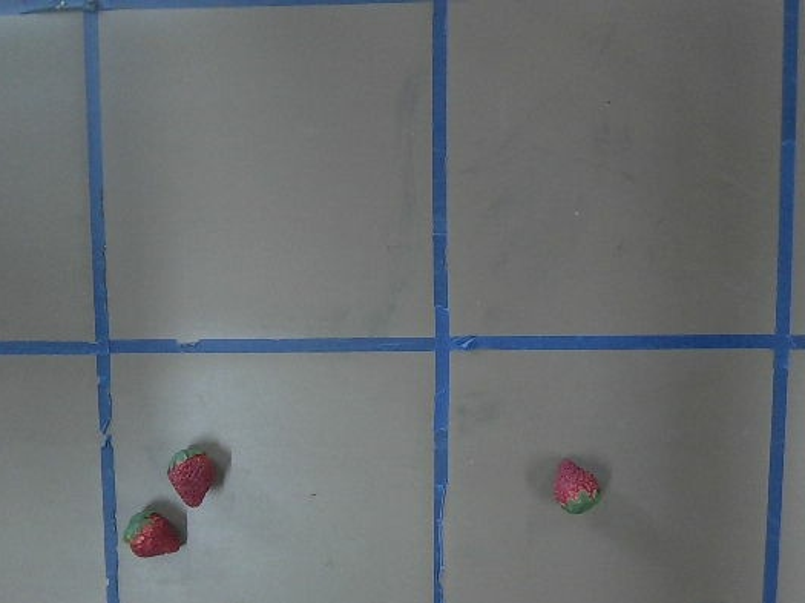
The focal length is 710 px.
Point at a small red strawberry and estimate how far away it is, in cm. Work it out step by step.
Pixel: (190, 471)
Edge pixels: (179, 493), (204, 452)
Size in pixels = sqrt((204 - 179)^2 + (493 - 452)^2) = 48 px
Real size ≈ 3.2 cm
Depth = focal length * real size / size in pixels = 710 * 3.2 / 48 = 47.3 cm
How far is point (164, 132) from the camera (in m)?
0.492
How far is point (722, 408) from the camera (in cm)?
49.9
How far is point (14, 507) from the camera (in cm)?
52.2
